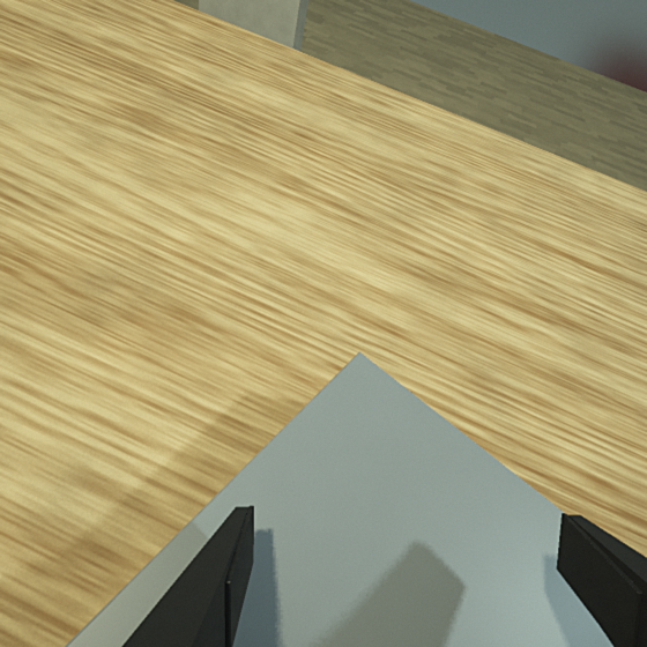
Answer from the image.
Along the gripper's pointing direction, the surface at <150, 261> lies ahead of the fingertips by 14.7 centimeters.
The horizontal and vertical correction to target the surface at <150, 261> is 12.7 centimeters to the left and 7.9 centimeters up.
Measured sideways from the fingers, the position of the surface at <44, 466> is 13.9 centimeters to the left.
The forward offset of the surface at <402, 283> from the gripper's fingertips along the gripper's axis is 18.2 centimeters.
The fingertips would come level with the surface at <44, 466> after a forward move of 5.7 centimeters.
